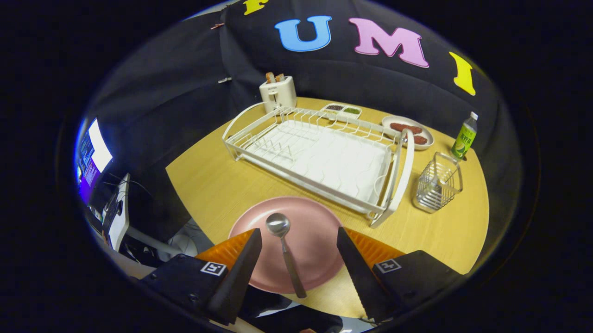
spatial distance point (349, 178) to point (254, 247) (centimetres)	24
spatial distance point (192, 213) to point (409, 86) (centimetres)	93
spatial distance point (386, 161) to point (395, 217) (centimetres)	16
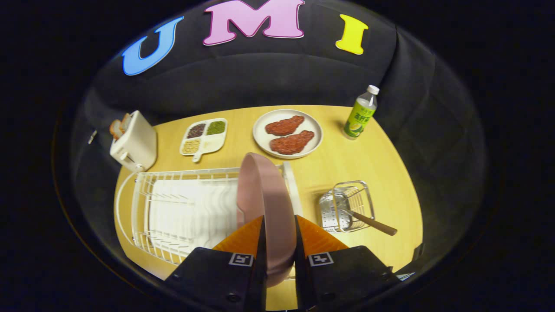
spatial distance point (225, 127) to point (322, 212) (centimetres)	38
spatial distance point (346, 222) to point (197, 222) (centimetres)	33
spatial distance point (215, 251) to point (201, 86) (centimetres)	58
